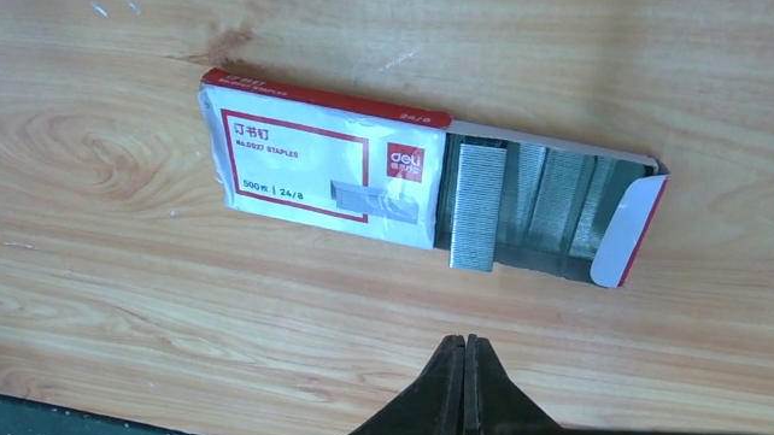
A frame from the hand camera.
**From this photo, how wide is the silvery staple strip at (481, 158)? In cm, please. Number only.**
1.2

